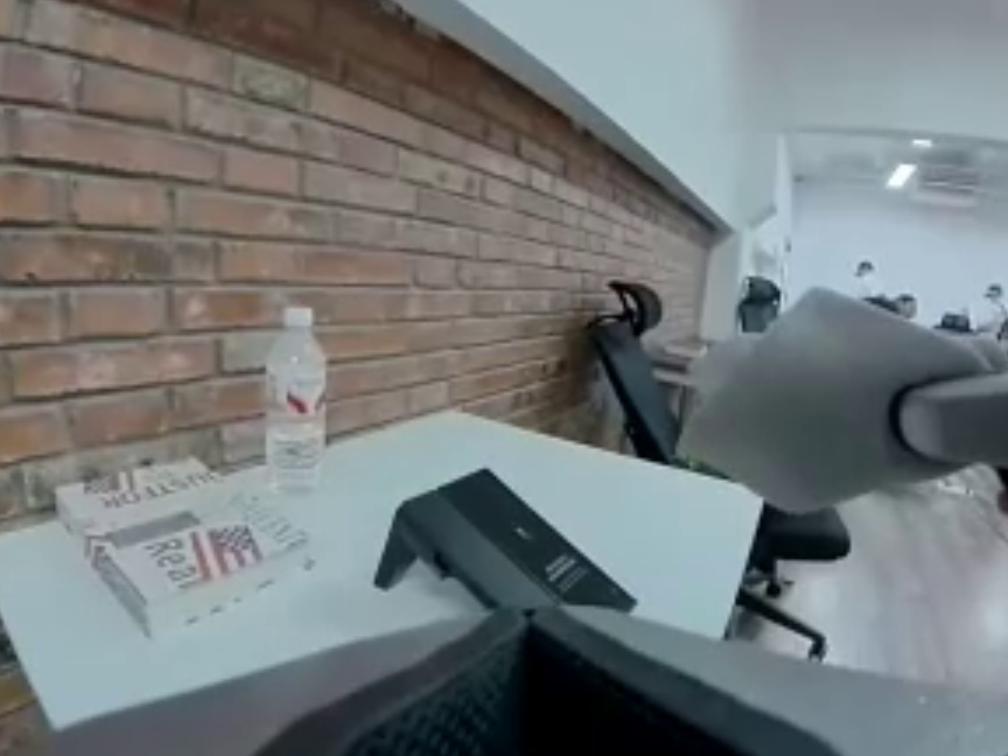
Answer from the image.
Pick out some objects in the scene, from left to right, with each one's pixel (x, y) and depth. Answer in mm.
1. clear plastic bottle: [295, 362]; 582 mm
2. black box: [474, 530]; 430 mm
3. black office chair: [652, 432]; 1362 mm
4. black office chair: [757, 309]; 3098 mm

